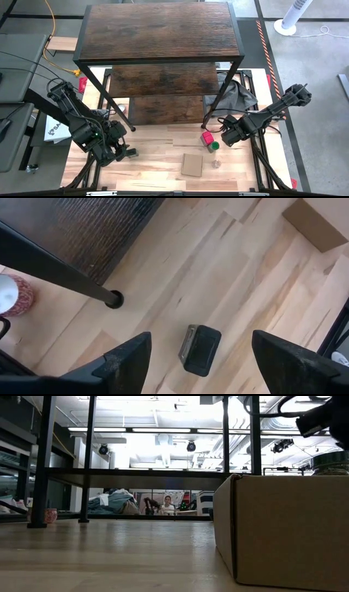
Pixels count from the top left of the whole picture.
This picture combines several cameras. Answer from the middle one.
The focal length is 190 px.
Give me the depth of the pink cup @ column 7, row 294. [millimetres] 253 mm
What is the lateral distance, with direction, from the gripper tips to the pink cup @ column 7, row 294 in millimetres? 246 mm left
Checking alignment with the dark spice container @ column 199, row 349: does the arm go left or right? right
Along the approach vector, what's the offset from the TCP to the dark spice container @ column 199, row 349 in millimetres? 99 mm
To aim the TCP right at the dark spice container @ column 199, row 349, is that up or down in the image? down
